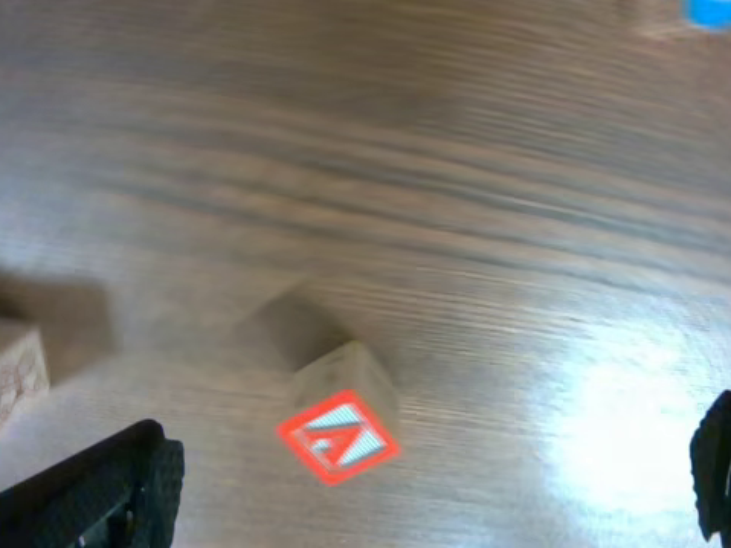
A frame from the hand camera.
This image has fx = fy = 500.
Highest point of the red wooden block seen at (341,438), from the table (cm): 3.2
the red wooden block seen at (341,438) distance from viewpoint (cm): 15.7
